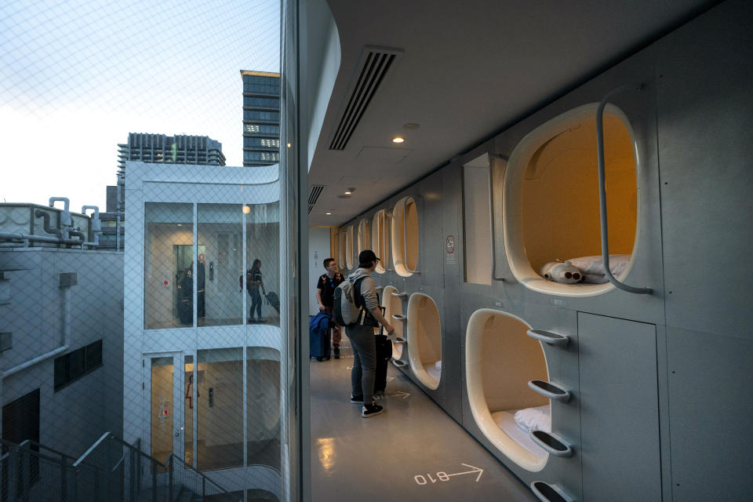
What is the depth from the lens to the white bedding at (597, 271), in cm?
225.4
